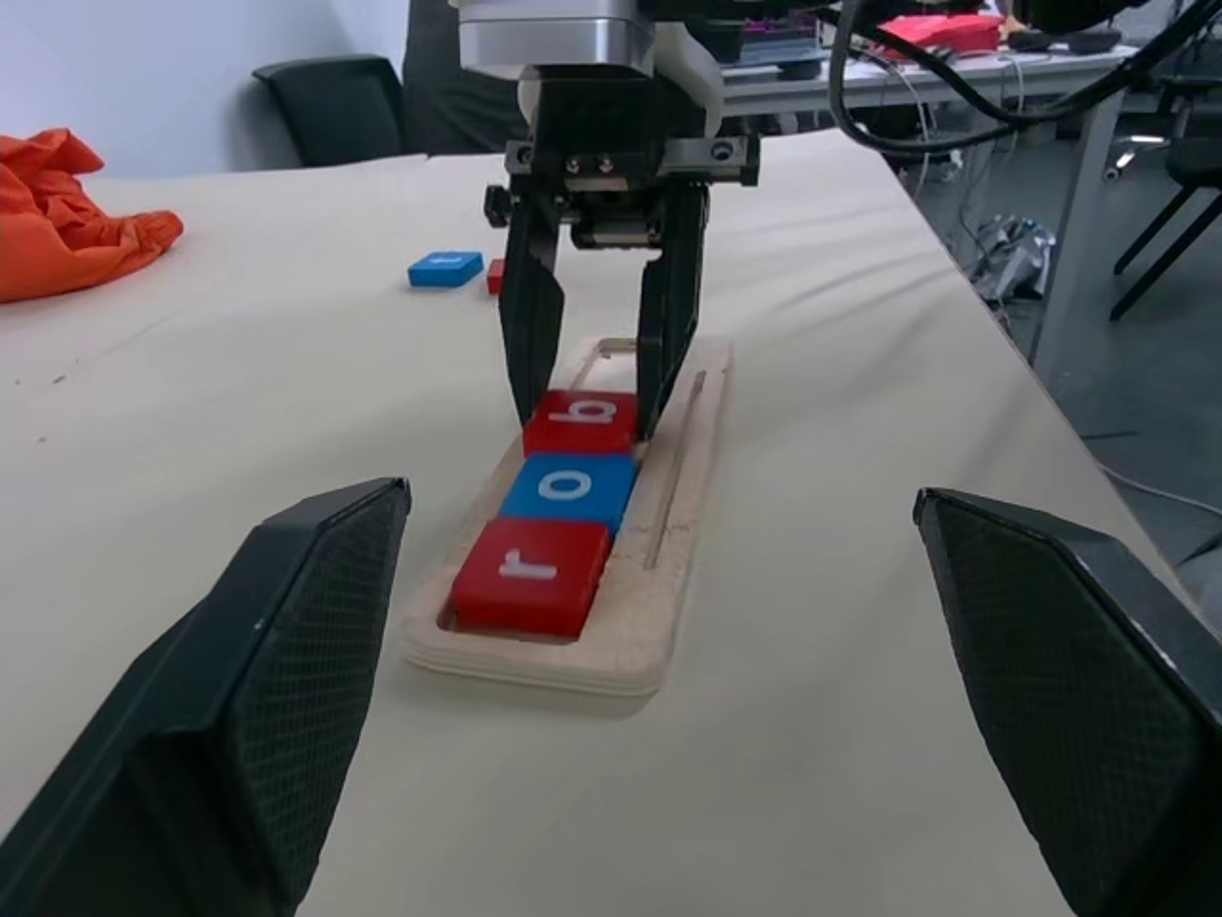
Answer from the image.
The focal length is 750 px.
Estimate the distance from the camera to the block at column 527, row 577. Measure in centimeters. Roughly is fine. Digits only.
17
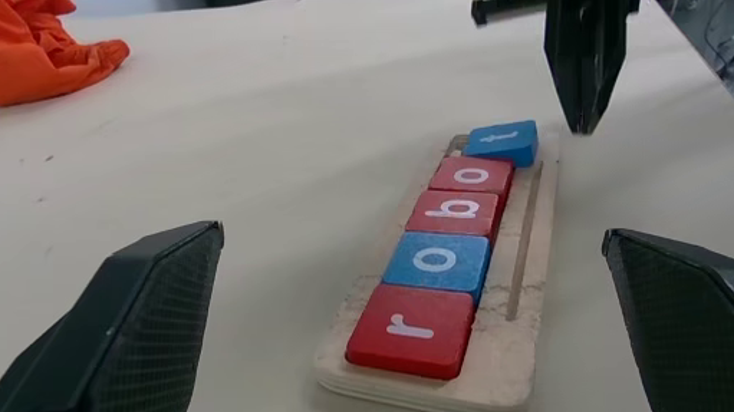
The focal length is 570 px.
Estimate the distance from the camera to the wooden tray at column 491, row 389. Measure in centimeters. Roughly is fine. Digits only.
15
